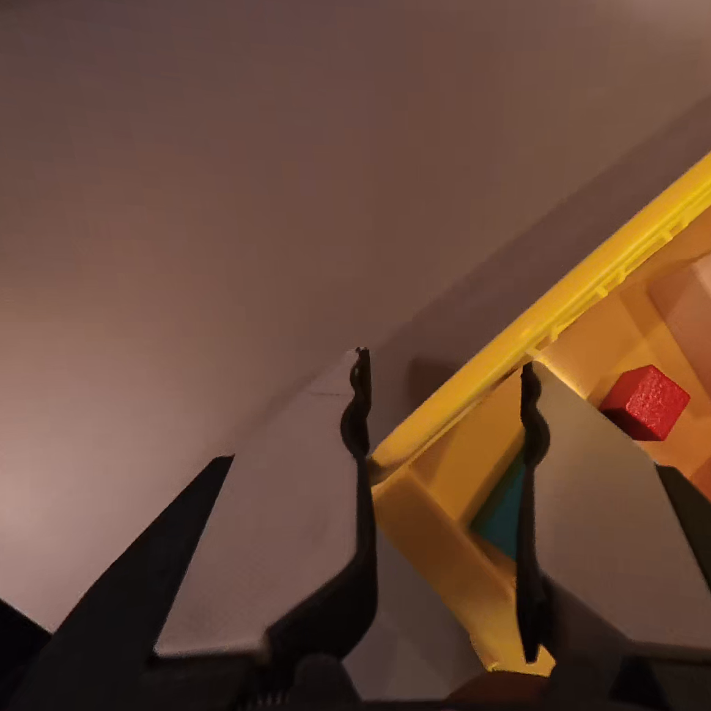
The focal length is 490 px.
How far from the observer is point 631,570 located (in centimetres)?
6.3

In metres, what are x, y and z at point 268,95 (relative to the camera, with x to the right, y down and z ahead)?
(-0.029, -0.095, 0.203)

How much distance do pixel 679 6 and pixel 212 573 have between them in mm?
283

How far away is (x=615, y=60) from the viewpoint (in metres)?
0.21

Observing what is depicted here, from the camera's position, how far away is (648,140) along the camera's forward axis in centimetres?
20.0

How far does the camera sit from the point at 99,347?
187mm

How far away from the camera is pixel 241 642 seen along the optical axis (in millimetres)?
62

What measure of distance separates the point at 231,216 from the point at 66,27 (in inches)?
3.31

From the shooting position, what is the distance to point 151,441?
7.14 inches

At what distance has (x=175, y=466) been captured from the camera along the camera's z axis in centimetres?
18.0

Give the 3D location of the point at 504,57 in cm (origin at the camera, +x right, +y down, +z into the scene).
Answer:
(6.3, -12.0, 20.6)

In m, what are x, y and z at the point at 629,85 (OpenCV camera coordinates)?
(0.118, -0.114, 0.205)

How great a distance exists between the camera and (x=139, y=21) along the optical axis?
0.679 ft

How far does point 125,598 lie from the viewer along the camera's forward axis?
2.82 inches
